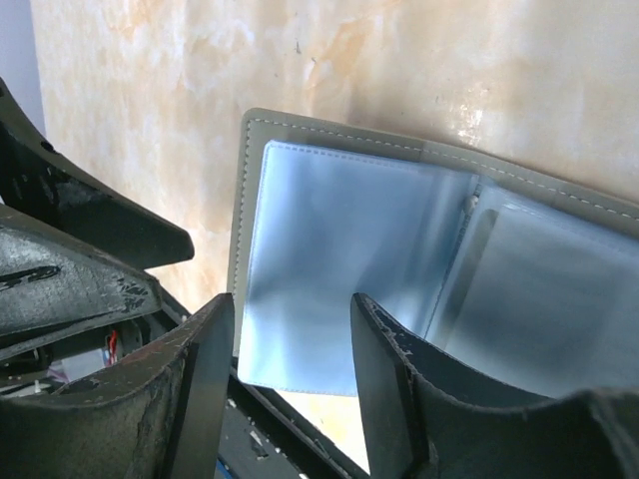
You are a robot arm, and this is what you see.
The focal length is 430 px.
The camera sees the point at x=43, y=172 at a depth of 179 millimetres.
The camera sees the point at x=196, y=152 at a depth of 264 millimetres.
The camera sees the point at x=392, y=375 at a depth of 84 millimetres.
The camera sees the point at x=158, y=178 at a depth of 314 millimetres.
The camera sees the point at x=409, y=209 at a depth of 135 millimetres.
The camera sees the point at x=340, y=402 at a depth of 201 millimetres.
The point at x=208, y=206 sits 264 millimetres from the camera.
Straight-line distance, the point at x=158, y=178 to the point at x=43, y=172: 135 millimetres.
